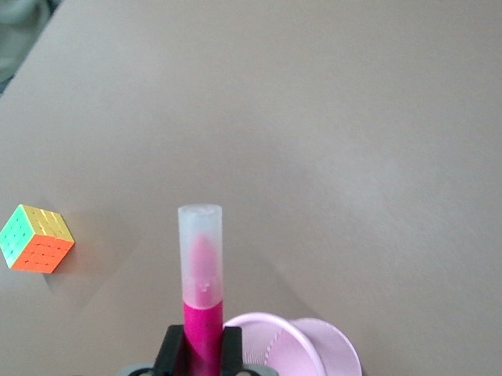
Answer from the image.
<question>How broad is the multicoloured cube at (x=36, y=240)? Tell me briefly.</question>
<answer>The width across the multicoloured cube at (x=36, y=240) works out to 80 millimetres.</answer>
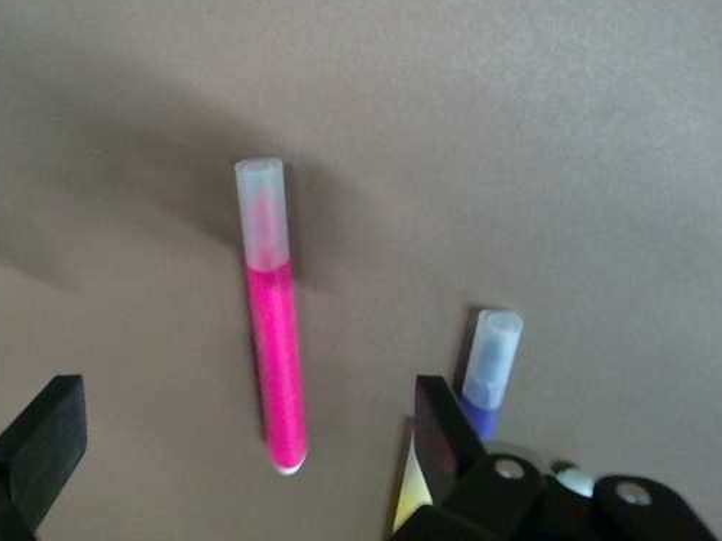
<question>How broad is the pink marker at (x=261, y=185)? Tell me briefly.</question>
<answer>The width across the pink marker at (x=261, y=185) works out to 15 millimetres.</answer>
